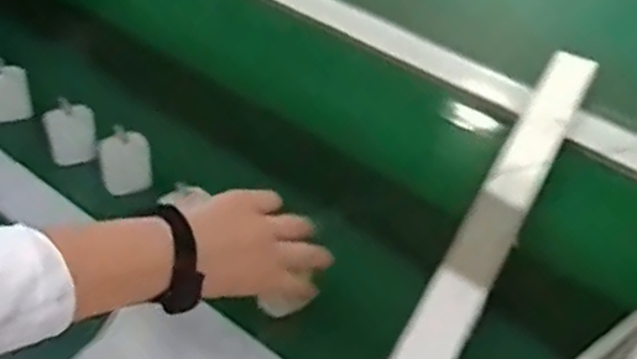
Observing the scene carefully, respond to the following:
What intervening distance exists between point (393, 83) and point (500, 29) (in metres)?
0.187

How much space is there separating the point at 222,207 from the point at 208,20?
656mm

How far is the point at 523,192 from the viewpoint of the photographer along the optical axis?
2.548ft

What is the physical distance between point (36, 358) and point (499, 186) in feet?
1.431

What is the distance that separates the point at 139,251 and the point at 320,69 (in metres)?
0.783

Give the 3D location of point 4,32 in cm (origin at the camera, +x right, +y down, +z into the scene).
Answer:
(-43.0, -20.0, 113.2)

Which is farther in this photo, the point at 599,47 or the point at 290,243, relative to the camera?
the point at 599,47

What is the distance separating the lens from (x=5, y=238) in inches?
17.86

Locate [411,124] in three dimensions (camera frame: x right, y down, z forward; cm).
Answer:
(14.2, -8.4, 133.9)

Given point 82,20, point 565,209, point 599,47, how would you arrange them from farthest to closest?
point 599,47
point 82,20
point 565,209

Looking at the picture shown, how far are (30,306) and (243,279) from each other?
0.185 meters

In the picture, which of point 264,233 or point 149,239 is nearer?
point 149,239

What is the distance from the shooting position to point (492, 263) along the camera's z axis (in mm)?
715

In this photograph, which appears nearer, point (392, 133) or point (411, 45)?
point (411, 45)

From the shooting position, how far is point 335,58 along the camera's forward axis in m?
1.255

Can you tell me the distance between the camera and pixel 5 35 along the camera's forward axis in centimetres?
113.3

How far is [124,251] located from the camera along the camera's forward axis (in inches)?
19.95

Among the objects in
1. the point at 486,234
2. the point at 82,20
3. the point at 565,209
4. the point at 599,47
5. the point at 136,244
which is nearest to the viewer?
the point at 136,244

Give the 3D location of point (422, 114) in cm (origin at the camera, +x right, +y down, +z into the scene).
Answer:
(15.8, -9.9, 133.1)

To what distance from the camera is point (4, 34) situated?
44.56 inches

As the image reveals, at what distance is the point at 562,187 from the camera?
0.837 m

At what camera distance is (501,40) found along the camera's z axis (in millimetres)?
1345

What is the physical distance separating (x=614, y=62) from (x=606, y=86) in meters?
0.036
